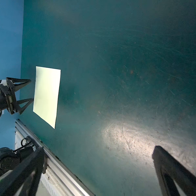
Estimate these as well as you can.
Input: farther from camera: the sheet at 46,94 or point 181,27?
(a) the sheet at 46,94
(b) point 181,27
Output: a
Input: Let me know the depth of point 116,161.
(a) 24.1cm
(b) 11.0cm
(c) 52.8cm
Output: a
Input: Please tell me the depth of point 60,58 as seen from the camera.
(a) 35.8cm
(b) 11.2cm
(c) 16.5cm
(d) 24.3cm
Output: a
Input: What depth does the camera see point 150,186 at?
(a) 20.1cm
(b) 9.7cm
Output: a
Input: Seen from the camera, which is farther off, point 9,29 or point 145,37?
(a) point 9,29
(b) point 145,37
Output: a
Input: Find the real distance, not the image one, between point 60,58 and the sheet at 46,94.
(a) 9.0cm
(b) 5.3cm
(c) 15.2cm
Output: c
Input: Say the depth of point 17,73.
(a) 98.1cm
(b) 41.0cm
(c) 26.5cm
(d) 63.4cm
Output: d
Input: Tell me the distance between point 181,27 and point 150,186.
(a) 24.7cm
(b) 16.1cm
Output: a
